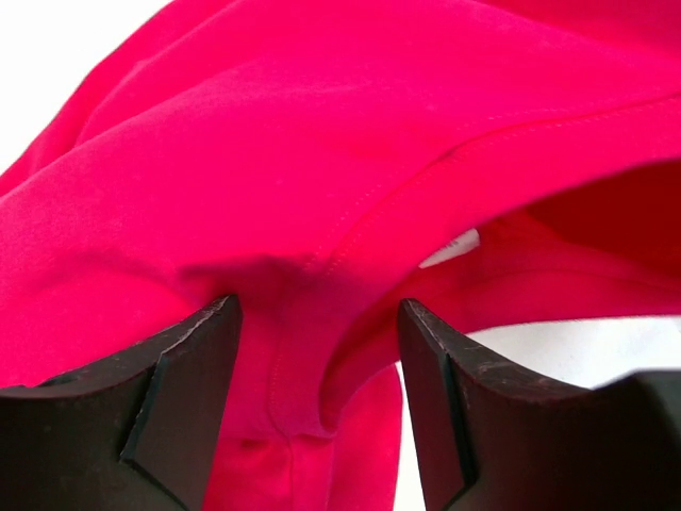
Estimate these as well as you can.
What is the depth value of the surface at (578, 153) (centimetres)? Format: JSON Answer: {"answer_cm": 11.6}
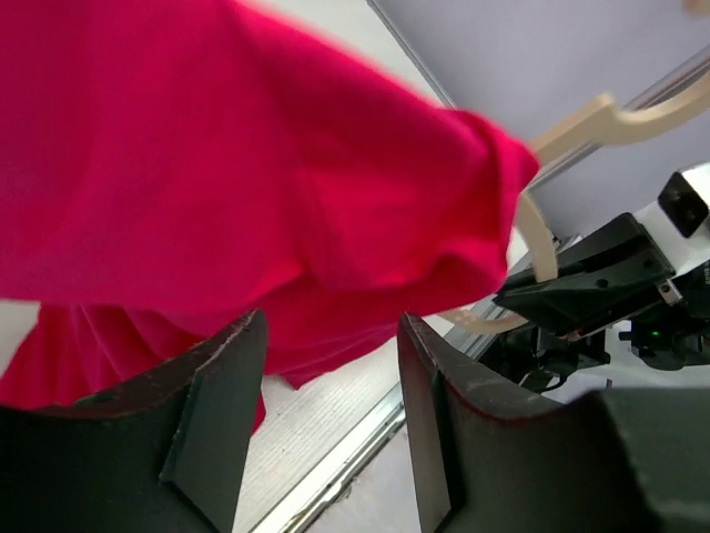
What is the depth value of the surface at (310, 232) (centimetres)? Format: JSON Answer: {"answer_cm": 19.7}
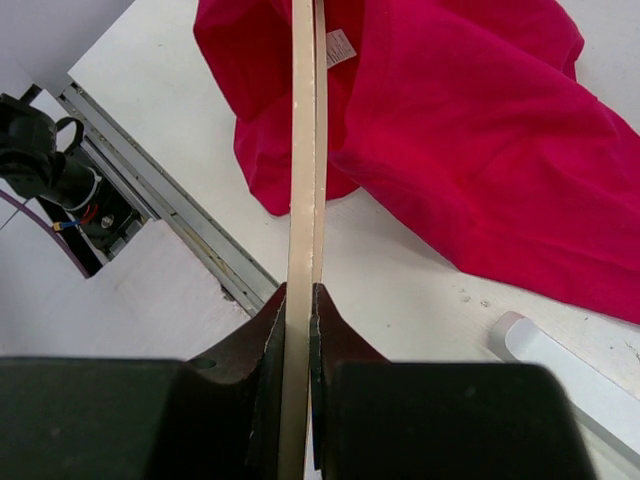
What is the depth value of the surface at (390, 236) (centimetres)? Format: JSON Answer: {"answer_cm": 37.2}
